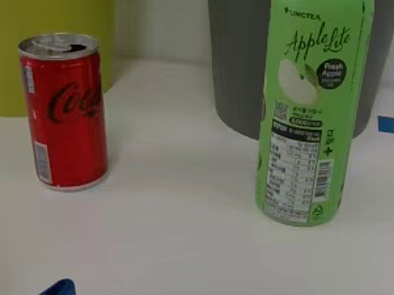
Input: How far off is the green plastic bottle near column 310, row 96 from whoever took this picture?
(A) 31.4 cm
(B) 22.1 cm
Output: (A)
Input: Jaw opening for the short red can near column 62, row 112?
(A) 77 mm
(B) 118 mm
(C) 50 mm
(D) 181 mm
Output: (C)
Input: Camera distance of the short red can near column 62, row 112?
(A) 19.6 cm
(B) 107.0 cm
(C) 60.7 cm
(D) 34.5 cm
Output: (D)
